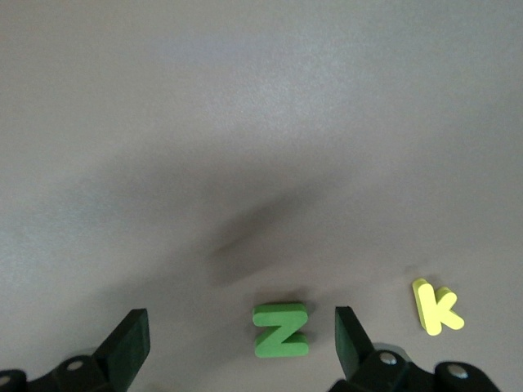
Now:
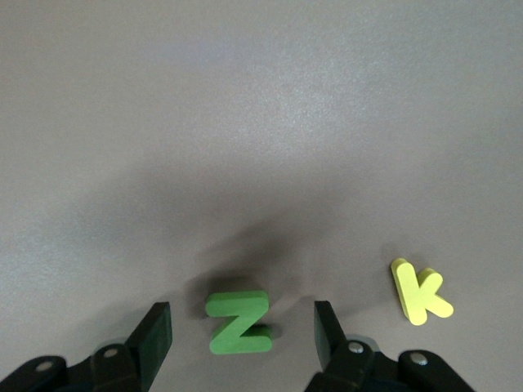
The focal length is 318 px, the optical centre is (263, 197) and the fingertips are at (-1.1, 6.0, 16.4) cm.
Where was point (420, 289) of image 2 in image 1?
[437, 305]
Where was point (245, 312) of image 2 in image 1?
[287, 322]
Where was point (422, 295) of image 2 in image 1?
[438, 310]
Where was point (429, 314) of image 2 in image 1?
[443, 326]
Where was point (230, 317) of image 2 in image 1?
[274, 327]
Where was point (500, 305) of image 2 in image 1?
[503, 319]
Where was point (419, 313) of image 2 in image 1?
[435, 325]
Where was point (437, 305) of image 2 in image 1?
[451, 319]
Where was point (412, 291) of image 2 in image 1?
[430, 307]
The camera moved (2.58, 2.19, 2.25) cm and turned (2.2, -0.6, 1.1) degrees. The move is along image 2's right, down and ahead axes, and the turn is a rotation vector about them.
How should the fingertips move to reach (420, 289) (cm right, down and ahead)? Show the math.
In image 1: (437, 305)
Lens distortion: small
With the camera's turn undone = (437, 305) rotated by (-2.2, 0.6, -1.1) degrees = (446, 316)
Disparity in y = 316 - 289 = 27 px
Pixels from centre = 316 - 197 = 119 px
Depth = (focal length * move down - pixels from centre * move ahead) / disparity = (318 * 2.19 - 119 * 2.25) / 27 = (696.42 - 267.75) / 27 = 428.67 / 27 = 15.9 cm
Right of the camera ~ 8.0 cm
Down from the camera ~ 4.7 cm
Offset = (right, down, depth) - fingertips = (8.0, 4.7, 15.9) - (-1.1, 6.0, 16.4) = (9.1, -1.3, -0.5) cm
Would the fingertips close on that exact spot? no
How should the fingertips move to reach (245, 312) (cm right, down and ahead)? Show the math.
In image 1: (287, 322)
Lens distortion: small
With the camera's turn undone = (287, 322) rotated by (-2.2, 0.6, -1.1) degrees = (293, 336)
Disparity in x = 293 - 245 = 48 px
Pixels from centre = 293 - 263 = 30 px
Depth = (focal length * move right - pixels from centre * move ahead) / disparity = (318 * 2.58 - 30 * 2.25) / 48 = (820.44 - 67.5) / 48 = 752.94 / 48 = 15.7 cm
Right of the camera = (x - centre x) * depth / focal length = (245 - 263) * 15.7 / 318 = -0.9 cm
Down from the camera = (y - centre y) * depth / focal length = (312 - 197) * 15.7 / 318 = 5.7 cm
Offset = (right, down, depth) - fingertips = (-0.9, 5.7, 15.7) - (-1.1, 6.0, 16.4) = (0.2, -0.3, -0.7) cm
Would the fingertips close on that exact spot? yes
